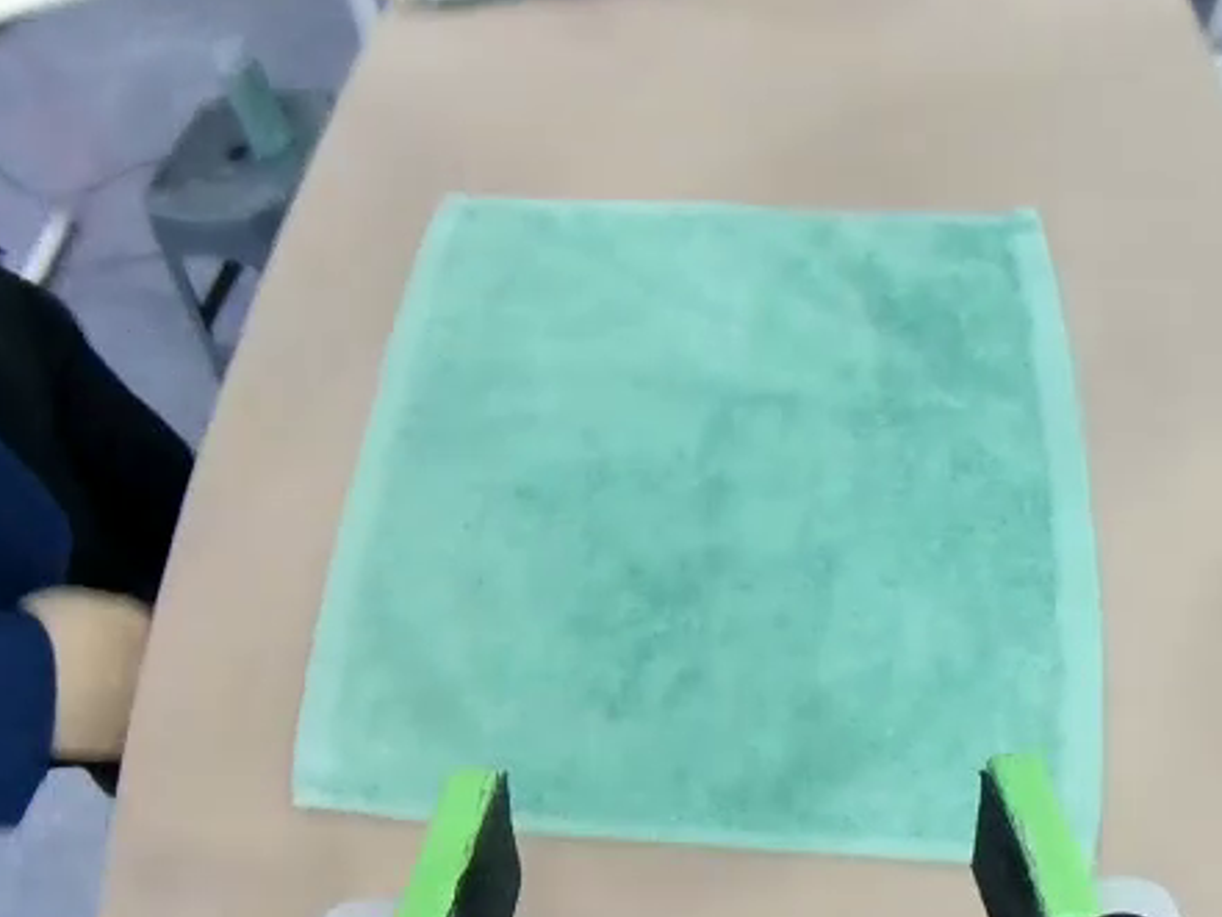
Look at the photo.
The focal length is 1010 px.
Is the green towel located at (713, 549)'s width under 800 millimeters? Yes
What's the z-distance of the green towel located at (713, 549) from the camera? I'd estimate 17.4 inches.
